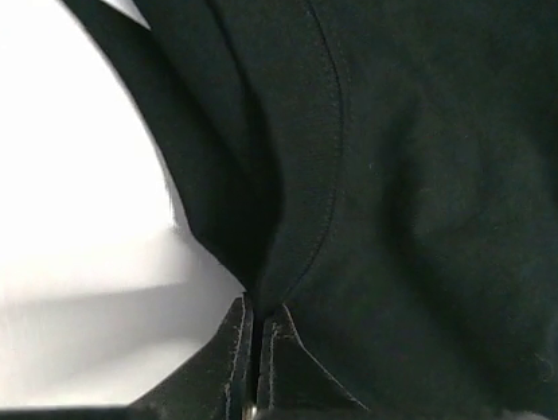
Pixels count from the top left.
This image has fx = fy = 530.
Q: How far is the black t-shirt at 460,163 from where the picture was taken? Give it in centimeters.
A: Approximately 15.8 centimeters
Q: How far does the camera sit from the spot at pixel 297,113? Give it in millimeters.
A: Approximately 133 millimeters
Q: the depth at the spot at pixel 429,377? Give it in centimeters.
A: Approximately 17.6 centimeters
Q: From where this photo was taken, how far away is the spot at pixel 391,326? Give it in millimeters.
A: Approximately 163 millimeters
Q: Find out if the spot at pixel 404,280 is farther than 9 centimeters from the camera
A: Yes
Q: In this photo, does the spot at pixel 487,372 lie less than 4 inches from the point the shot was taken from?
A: No
